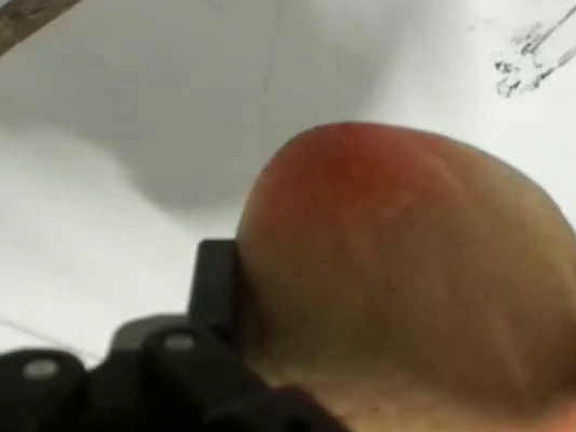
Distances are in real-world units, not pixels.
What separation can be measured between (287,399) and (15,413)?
0.114 feet

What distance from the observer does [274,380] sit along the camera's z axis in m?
0.138

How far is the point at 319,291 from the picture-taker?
139 mm

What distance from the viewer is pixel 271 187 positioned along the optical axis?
153 millimetres

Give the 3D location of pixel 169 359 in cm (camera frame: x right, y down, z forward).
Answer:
(-1.7, 2.1, 11.3)

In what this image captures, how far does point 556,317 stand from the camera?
0.137 metres

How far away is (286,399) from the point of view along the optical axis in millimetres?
96

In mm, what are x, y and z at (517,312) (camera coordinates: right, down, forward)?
(40, 17, 136)

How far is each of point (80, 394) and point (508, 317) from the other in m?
0.072

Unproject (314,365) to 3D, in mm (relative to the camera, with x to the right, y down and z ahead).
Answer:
(5, 26, 136)

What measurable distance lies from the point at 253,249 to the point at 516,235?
0.048 meters

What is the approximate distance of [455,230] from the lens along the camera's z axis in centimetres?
14.1

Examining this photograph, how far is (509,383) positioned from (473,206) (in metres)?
0.033

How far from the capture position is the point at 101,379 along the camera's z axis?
4.56 inches

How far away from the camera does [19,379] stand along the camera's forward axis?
0.105 metres

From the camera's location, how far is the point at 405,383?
133 mm
